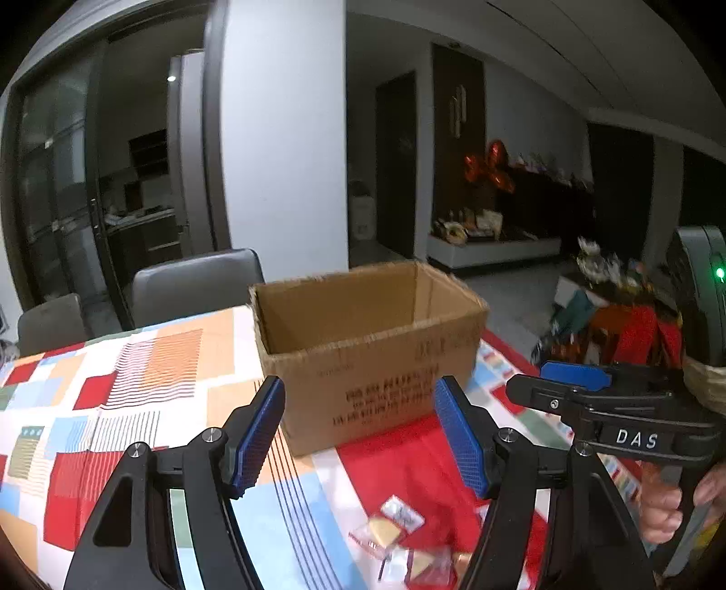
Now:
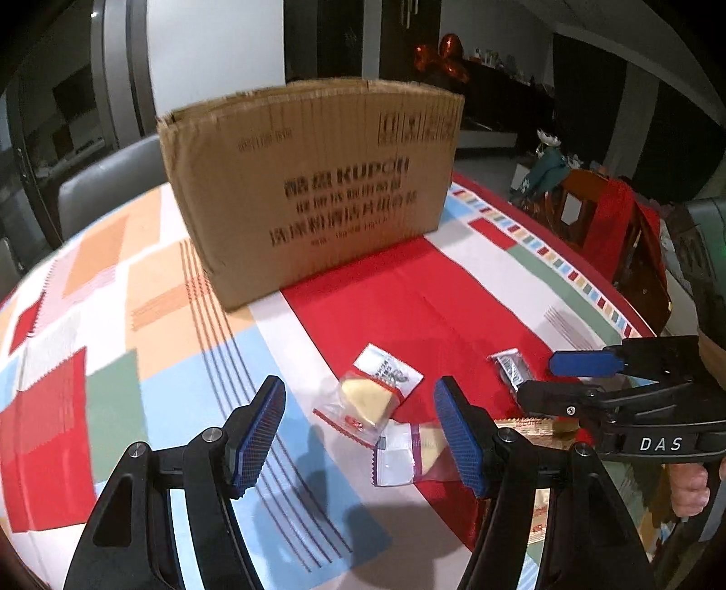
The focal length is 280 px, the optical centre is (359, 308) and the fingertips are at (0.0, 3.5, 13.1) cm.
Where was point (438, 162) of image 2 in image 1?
[463, 360]
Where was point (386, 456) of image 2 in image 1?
[389, 567]
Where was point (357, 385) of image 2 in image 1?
[379, 522]
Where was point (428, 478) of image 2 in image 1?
[413, 581]
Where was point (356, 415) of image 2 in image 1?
[375, 540]
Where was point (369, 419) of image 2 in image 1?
[383, 543]
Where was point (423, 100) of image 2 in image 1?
[453, 324]
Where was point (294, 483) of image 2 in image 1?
[328, 574]
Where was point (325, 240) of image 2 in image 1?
[371, 421]
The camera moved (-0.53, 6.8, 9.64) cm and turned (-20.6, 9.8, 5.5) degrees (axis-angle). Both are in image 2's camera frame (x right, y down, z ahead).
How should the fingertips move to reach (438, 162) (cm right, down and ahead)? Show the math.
In image 1: (463, 360)
Lens distortion: too large to triangulate
Depth by eye ≈ 21.6 cm
Right of the camera ≈ 6.9 cm
Down from the camera ≈ -12.9 cm
Offset = (right, down, depth) − fingertips = (6.9, -12.9, 21.6) − (0.0, 3.5, 13.1) = (6.9, -16.4, 8.5) cm
Is that point where the fingertips would close? no
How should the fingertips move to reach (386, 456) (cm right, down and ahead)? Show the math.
In image 1: (389, 567)
Lens distortion: too large to triangulate
Depth by eye ≈ 14.2 cm
Right of the camera ≈ 1.5 cm
Down from the camera ≈ 8.4 cm
Offset = (right, down, depth) − fingertips = (1.5, 8.4, 14.2) − (0.0, 3.5, 13.1) = (1.5, 4.9, 1.1) cm
Is that point where the fingertips would close? no
